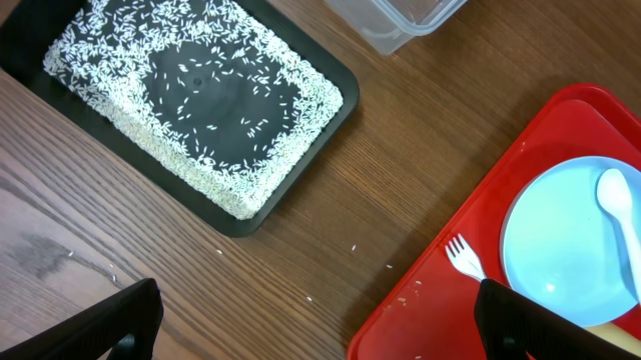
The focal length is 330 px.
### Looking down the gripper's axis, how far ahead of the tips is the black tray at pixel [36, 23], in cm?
24 cm

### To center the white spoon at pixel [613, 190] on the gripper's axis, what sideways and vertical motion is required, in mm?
Right: 314 mm, down: 89 mm

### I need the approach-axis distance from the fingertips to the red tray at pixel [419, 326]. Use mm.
178 mm

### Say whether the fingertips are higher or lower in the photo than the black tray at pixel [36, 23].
Lower

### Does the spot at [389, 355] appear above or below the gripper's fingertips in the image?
Below

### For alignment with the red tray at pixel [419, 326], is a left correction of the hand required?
No

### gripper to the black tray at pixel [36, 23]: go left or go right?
Left

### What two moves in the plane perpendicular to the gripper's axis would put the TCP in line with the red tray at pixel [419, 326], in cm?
Right: 11 cm, down: 23 cm

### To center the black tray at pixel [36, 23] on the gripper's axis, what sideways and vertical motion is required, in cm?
Left: 25 cm, up: 7 cm

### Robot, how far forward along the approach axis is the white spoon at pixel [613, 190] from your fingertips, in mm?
235 mm

